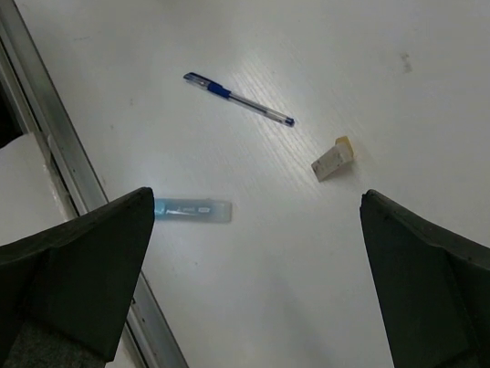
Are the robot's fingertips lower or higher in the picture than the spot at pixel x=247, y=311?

higher

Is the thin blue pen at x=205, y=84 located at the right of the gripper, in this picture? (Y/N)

N

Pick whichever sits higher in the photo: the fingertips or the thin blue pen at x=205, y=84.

the thin blue pen at x=205, y=84

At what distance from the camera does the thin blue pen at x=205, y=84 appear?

around 43.9 cm

